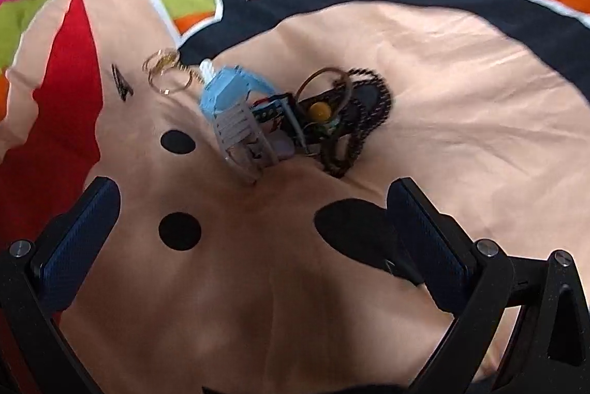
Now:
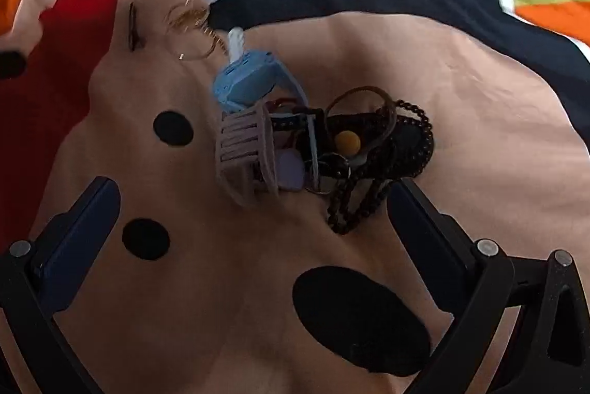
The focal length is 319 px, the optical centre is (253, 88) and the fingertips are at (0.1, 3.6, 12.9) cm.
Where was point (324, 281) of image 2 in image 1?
[336, 212]
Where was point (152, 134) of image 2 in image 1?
[161, 151]
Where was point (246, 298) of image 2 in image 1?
[279, 243]
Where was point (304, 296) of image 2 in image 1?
[324, 227]
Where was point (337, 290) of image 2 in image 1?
[350, 216]
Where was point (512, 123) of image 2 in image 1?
[449, 52]
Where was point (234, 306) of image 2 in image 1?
[270, 252]
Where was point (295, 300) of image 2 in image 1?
[319, 230]
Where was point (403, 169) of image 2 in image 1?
[372, 120]
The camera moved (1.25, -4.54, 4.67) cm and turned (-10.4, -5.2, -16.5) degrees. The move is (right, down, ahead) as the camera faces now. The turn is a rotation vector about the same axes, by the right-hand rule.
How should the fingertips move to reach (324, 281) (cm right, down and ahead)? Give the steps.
In image 1: (336, 212)
Lens distortion: too large to triangulate
Estimated depth ≈ 14.5 cm
Right of the camera ≈ 3.8 cm
Down from the camera ≈ 10.3 cm
From the fingertips = (right, down, depth) - fingertips = (3.8, 10.3, 14.5) - (0.1, 3.6, 12.9) = (3.7, 6.7, 1.6) cm
Between the fingers? no
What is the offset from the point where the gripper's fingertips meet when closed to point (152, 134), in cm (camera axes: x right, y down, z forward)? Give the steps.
In image 1: (161, 151)
Lens distortion: small
With the camera's turn undone = (161, 151) rotated by (10.4, 5.2, 16.5) degrees = (187, 69)
Shift in y = 69 - 134 = -65 px
Pixels from centre = 69 - 88 = -19 px
Depth = (focal length × move down - pixels from centre × move ahead) / shift = (319 × (-4.54) - (-19) × 4.67) / (-65) = (-1448.26 - (-88.73)) / (-65) = -1359.53 / (-65) = 20.9 cm
Right of the camera ≈ -7.0 cm
Down from the camera ≈ 3.1 cm
From the fingertips = (right, down, depth) - fingertips = (-7.0, 3.1, 20.9) - (0.1, 3.6, 12.9) = (-7.1, -0.5, 8.0) cm
Between the fingers? no
